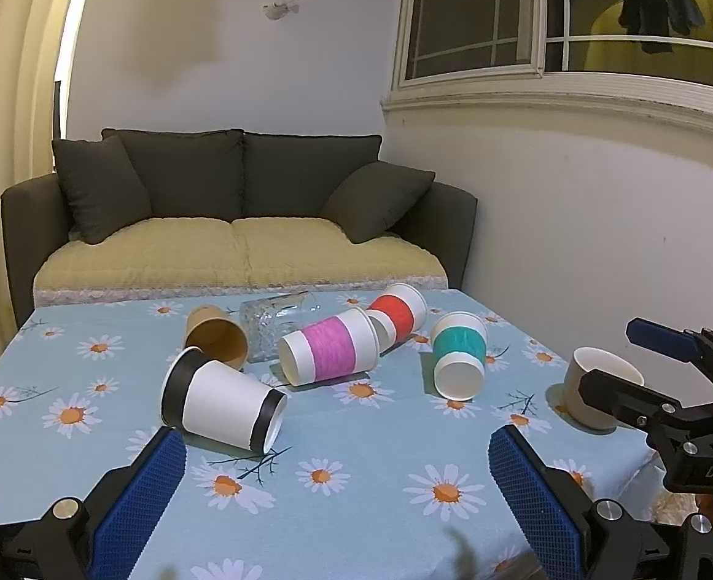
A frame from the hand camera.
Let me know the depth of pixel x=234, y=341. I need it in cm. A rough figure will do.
Pixel x=234, y=341 sits about 40 centimeters away.
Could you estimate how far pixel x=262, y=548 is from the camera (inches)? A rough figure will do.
Close to 8 inches.
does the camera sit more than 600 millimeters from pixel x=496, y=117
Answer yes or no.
yes
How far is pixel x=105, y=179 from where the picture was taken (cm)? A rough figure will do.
About 90 centimeters from the camera.
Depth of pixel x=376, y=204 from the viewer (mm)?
Looks like 1172 millimeters.
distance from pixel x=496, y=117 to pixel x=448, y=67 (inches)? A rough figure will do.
Looks like 15 inches.
